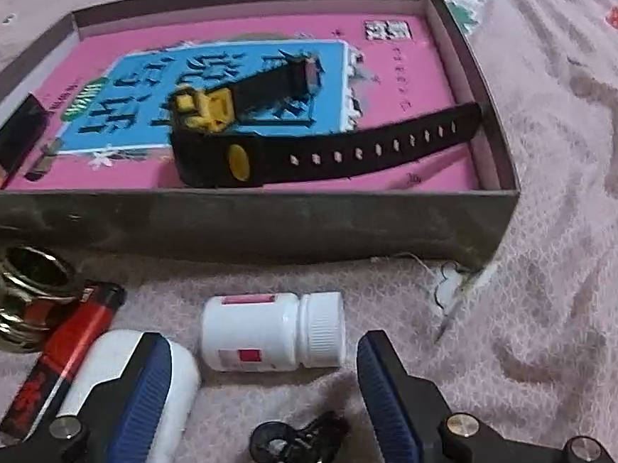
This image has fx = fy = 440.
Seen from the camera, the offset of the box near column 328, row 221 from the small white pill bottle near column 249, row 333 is 3cm to the right, 4cm up and 1cm forward.
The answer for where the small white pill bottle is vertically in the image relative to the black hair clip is up.
